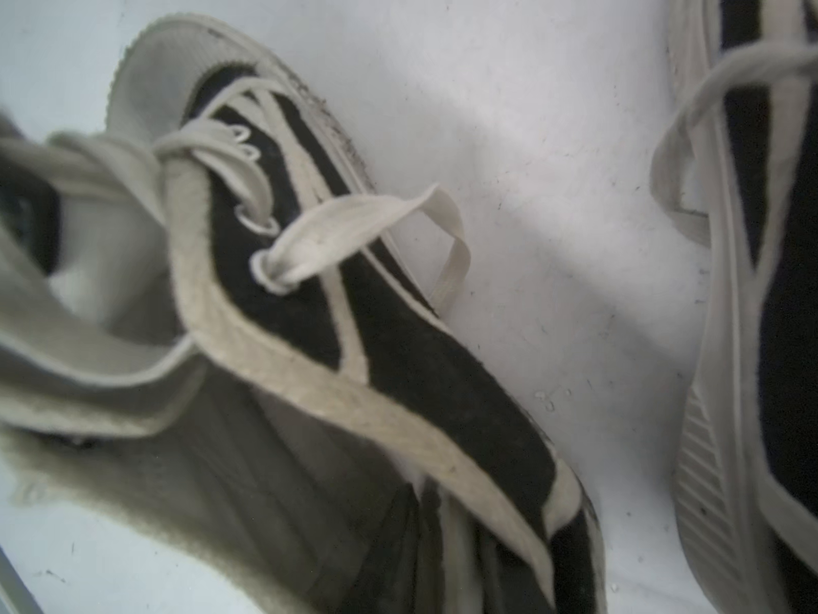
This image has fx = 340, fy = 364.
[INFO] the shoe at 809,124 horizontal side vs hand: right
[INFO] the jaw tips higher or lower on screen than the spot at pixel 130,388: lower
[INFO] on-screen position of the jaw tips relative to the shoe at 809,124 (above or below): below
